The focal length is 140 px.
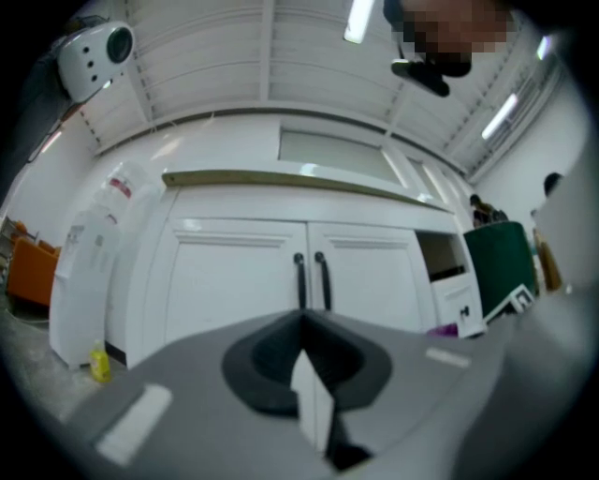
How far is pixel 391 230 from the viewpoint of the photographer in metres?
0.30

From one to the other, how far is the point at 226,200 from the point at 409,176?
205.5cm

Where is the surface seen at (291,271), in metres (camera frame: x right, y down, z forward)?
(-0.018, 0.051, 0.230)

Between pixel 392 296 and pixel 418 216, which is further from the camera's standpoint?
pixel 418 216

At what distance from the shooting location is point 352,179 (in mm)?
317

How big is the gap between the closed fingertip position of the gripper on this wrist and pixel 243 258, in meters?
0.16

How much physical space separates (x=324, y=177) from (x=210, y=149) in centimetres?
143.3

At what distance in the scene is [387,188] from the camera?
1.110 ft

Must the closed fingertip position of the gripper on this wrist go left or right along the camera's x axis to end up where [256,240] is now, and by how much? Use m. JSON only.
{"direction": "left", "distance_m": 0.088}

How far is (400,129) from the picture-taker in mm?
1678

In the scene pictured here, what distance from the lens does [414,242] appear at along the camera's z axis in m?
0.30

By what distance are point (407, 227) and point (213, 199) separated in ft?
1.54

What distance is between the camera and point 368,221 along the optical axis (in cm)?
30.1

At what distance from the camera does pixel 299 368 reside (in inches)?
6.59

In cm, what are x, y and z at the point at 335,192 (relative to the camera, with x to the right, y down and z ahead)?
(8.0, -11.5, 32.3)

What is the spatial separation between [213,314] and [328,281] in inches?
7.26

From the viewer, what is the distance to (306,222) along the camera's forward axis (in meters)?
0.27

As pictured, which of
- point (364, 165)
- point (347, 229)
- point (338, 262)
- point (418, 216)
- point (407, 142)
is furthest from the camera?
point (407, 142)

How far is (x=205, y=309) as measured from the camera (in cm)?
18.2

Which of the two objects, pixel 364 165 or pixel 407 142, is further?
pixel 407 142

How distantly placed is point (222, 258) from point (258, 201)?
13.4 centimetres

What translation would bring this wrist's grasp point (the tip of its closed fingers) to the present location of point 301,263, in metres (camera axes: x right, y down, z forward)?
(-0.008, -0.017, 0.109)

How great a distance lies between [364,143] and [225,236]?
8.150 ft

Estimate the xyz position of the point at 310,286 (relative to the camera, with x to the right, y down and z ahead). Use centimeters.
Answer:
(1.3, 7.5, 22.4)

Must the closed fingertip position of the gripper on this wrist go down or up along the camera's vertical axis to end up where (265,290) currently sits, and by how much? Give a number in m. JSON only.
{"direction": "down", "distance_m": 0.025}

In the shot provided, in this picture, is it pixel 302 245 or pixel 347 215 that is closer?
pixel 302 245

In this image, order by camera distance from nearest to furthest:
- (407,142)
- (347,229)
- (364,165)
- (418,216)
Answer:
1. (347,229)
2. (418,216)
3. (364,165)
4. (407,142)
